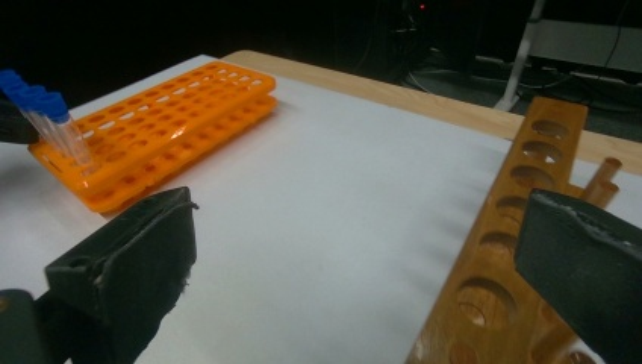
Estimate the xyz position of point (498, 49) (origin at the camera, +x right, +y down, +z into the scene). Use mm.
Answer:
(1005, -746, 1829)

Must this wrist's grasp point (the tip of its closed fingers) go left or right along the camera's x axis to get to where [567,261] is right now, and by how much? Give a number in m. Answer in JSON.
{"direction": "right", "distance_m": 0.044}

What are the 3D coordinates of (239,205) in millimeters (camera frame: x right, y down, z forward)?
(-75, 22, 309)

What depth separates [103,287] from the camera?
5.2cm

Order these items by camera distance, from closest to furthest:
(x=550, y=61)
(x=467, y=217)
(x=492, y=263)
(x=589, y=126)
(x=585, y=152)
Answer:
(x=492, y=263), (x=467, y=217), (x=585, y=152), (x=589, y=126), (x=550, y=61)

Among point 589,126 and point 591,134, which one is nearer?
point 591,134

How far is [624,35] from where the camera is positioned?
3.993ft

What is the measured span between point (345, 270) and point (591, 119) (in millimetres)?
1732

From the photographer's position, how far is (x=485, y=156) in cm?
33.6

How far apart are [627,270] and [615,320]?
10 mm

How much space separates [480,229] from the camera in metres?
0.161

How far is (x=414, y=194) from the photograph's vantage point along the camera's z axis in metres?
0.303

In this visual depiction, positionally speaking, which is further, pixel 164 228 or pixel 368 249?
pixel 368 249

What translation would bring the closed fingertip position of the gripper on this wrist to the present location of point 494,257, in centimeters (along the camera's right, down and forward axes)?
(7.1, 2.6, 3.8)

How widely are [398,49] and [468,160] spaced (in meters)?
1.599

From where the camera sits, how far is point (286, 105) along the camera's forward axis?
17.62 inches

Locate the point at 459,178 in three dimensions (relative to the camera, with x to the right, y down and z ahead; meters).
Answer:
(0.134, -0.004, 0.315)

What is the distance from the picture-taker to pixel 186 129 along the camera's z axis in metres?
0.330

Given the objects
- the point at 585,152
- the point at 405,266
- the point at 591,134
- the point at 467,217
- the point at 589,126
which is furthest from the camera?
the point at 589,126

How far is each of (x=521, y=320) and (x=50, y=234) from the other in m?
0.366

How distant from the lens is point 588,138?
378mm

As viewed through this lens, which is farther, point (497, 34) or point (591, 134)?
point (497, 34)

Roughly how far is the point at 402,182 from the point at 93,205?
28.1cm

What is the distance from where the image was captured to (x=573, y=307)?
6.8cm

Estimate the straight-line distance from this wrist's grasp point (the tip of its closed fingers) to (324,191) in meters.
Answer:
0.202

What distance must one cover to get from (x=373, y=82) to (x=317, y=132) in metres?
0.192

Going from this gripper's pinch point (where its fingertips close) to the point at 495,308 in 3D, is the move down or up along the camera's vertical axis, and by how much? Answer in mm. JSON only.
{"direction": "down", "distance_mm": 44}
